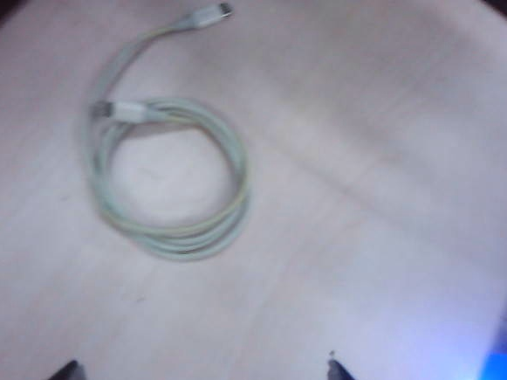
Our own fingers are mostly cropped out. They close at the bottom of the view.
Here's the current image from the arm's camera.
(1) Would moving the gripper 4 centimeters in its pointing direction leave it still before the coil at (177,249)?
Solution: yep
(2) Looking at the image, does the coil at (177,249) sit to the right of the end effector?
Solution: nope
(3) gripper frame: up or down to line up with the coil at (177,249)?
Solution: down
